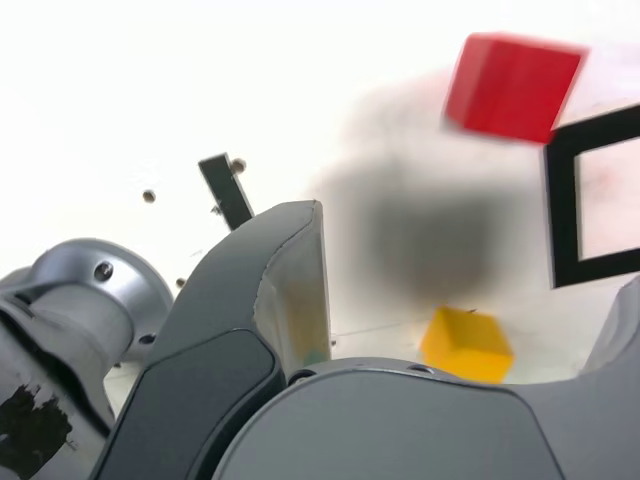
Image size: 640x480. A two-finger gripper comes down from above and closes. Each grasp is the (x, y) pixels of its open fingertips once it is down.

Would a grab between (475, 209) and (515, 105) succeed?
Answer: No

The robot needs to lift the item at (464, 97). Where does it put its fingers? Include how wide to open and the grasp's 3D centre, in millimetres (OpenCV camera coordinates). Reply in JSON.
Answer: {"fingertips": [[422, 124], [580, 46]], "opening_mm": 77, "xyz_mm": [89, -75, 191]}

